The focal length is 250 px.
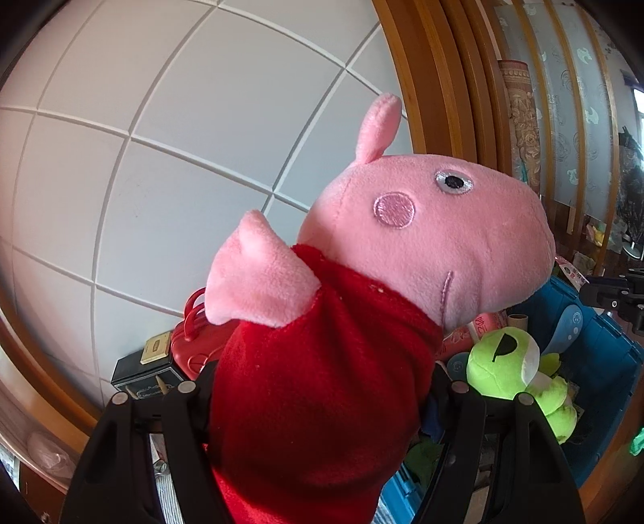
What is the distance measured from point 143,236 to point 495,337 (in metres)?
0.747

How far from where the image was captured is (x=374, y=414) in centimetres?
6.0

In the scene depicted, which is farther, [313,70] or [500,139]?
[500,139]

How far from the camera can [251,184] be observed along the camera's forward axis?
0.577 m

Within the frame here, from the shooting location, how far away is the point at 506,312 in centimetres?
41.2

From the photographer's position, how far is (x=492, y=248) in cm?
6.3

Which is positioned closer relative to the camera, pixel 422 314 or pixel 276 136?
pixel 422 314

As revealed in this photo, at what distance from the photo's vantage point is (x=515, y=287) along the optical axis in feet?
0.214

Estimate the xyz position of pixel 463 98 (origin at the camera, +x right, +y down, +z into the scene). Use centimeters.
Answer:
(42.2, -51.7, 50.9)

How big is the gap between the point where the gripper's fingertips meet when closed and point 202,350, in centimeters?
49.7

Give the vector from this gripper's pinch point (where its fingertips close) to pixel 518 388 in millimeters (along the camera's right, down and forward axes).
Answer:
(219, 94, 56)

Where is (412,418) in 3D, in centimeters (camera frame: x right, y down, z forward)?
(3.0, 4.8, 6.8)

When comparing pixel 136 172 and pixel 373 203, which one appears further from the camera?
pixel 136 172

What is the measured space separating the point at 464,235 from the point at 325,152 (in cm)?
62.8

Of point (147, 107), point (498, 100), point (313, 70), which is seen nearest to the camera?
point (147, 107)

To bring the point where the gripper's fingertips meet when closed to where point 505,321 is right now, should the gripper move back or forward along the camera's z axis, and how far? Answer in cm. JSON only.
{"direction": "forward", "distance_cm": 23.4}

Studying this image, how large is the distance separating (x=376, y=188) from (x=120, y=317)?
80.7 cm

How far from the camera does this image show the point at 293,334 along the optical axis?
6.4 centimetres

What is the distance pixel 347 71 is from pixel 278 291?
72.9cm

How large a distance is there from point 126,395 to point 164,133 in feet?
1.995

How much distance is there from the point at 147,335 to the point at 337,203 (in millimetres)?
799

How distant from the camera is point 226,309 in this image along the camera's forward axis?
0.069 metres

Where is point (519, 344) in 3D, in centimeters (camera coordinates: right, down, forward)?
(23.5, 8.5, 21.6)

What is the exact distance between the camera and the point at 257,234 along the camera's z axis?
7.2 cm

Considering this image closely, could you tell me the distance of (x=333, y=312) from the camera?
6.9cm

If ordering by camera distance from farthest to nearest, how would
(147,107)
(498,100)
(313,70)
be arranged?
(498,100) → (313,70) → (147,107)

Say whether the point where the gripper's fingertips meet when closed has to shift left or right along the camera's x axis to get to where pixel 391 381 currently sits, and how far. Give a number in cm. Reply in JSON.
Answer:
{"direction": "right", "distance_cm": 2.0}
